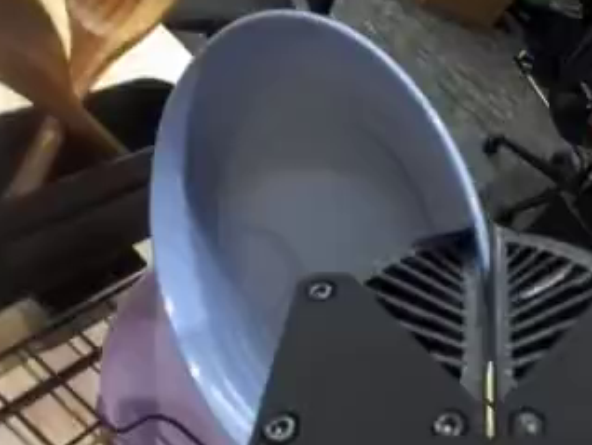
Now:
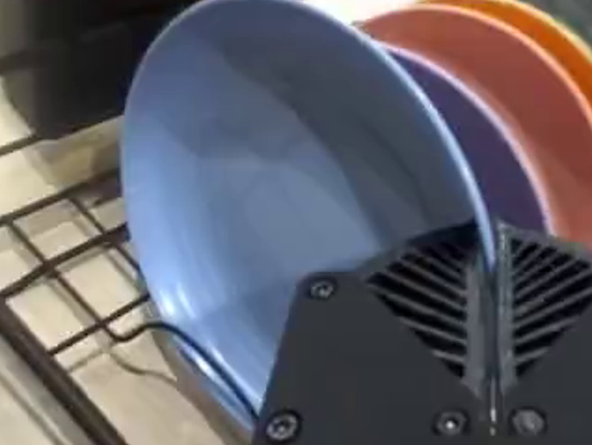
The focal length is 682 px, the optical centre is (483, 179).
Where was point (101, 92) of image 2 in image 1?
[10, 285]
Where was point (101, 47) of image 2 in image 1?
[22, 254]
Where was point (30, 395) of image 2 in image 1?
out of view
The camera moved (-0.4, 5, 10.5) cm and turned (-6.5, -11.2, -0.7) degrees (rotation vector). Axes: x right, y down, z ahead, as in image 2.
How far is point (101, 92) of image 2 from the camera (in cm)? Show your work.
Match in image 1: (10, 285)
Lens distortion: small
Without the rotation = (10, 285) rotated by (6.5, 11.2, 0.7) degrees = (189, 195)
Shift in y = 195 - 92 = 103 px
Pixels from centre = 195 - 179 = 16 px
Depth = (focal length × move down - pixels from centre × move ahead) / shift = (682 × 5 - 16 × 10.5) / 103 = (3410 - 168) / 103 = 3242 / 103 = 31.5 cm
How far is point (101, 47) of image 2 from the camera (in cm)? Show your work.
Match in image 1: (22, 254)
Lens distortion: small
Without the rotation = (22, 254) rotated by (6.5, 11.2, 0.7) degrees = (197, 168)
Shift in y = 168 - 47 = 121 px
Pixels from centre = 168 - 179 = -11 px
Depth = (focal length × move down - pixels from centre × move ahead) / shift = (682 × 5 - (-11) × 10.5) / 121 = (3410 - (-115.5)) / 121 = 3525.5 / 121 = 29.1 cm
